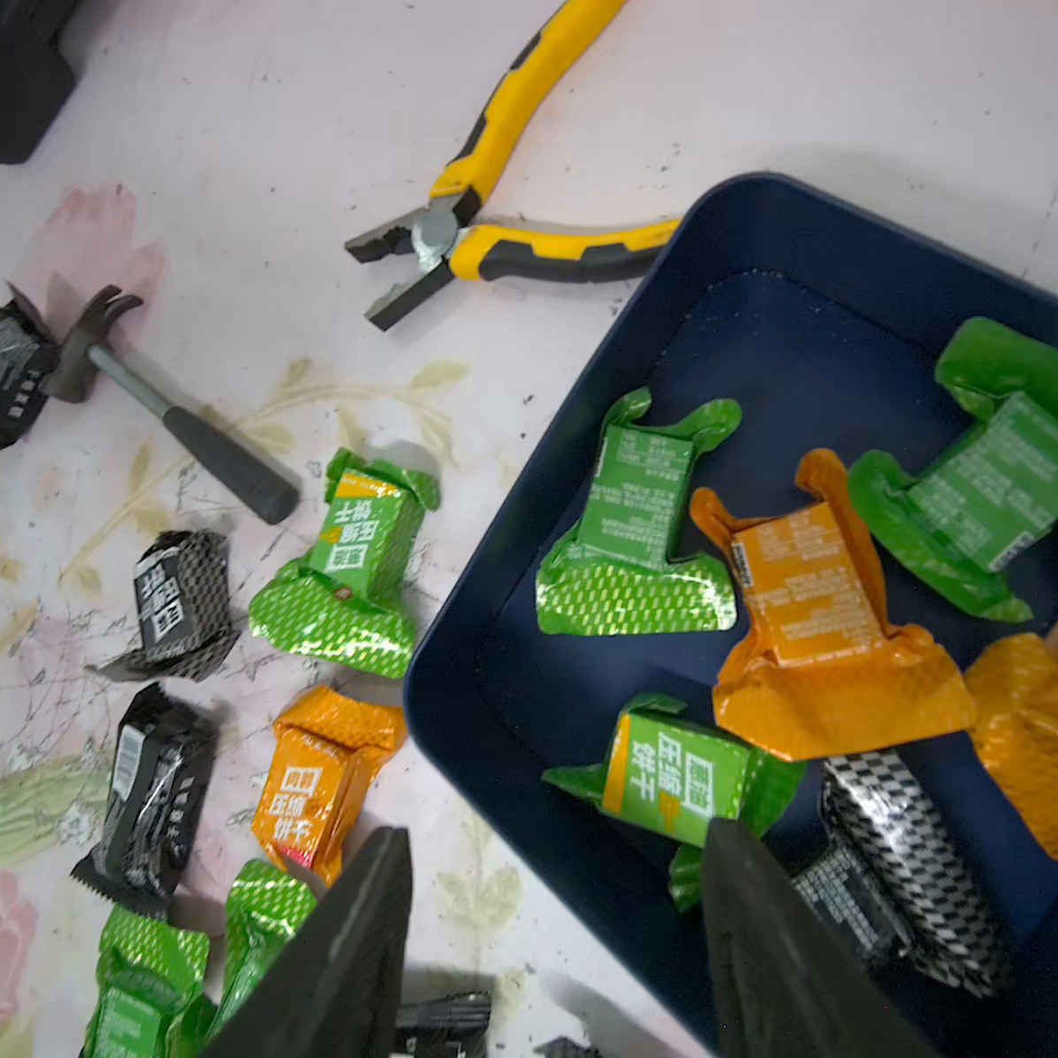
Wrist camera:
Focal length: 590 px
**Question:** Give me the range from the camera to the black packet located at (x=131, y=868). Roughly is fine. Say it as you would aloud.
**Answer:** twenty-five centimetres

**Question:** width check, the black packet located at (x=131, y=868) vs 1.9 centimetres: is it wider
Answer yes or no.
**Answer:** yes

